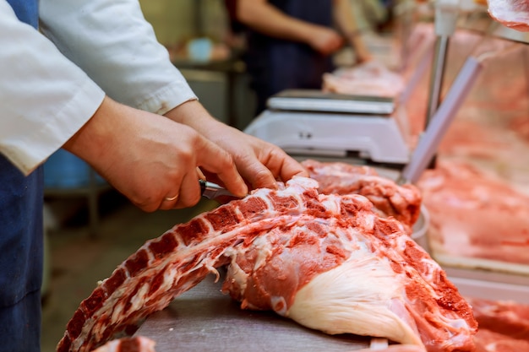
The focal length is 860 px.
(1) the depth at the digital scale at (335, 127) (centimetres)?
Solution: 173.5 centimetres
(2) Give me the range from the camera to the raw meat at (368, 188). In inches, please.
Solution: 53.2 inches
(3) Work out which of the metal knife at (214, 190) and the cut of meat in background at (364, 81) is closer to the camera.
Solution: the metal knife
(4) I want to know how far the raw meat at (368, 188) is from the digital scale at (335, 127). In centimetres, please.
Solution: 40.2 centimetres
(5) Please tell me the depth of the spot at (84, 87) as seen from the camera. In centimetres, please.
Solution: 106.3 centimetres
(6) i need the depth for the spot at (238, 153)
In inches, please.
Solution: 48.8 inches
